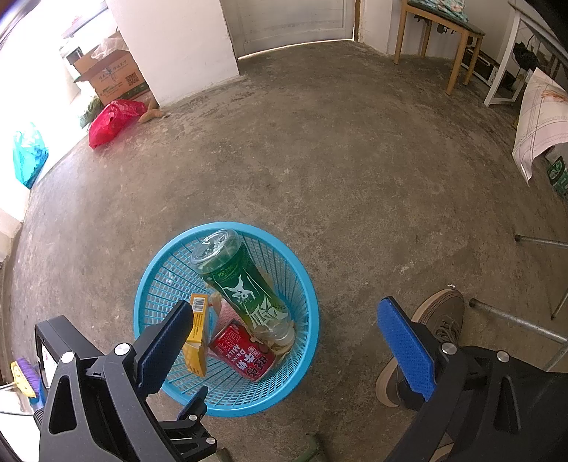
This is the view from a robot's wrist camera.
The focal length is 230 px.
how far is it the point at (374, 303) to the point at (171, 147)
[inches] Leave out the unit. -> 31.2
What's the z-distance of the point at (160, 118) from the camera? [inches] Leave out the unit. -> 31.9
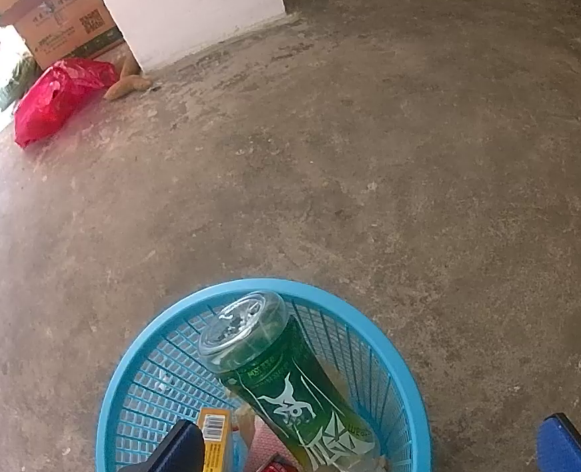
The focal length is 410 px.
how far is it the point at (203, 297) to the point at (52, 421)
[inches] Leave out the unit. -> 18.5
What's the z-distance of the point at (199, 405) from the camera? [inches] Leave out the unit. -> 15.0
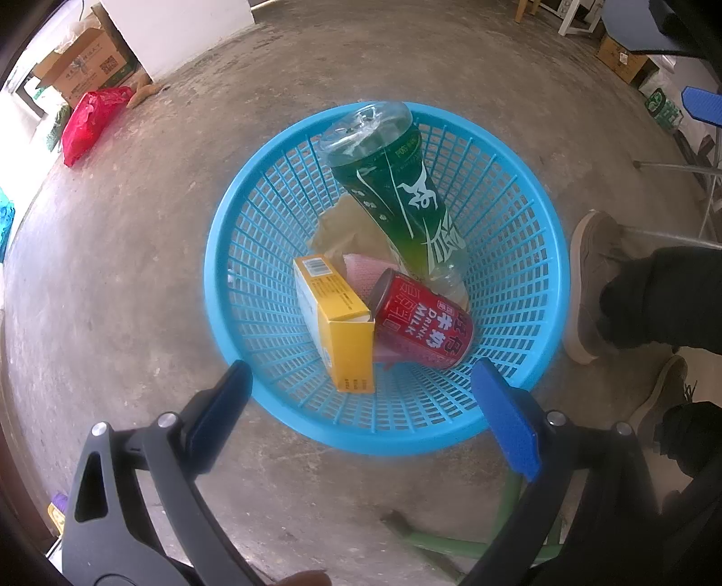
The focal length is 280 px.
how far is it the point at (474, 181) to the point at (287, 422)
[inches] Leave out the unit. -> 9.3
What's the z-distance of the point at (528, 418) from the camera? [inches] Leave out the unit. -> 2.5
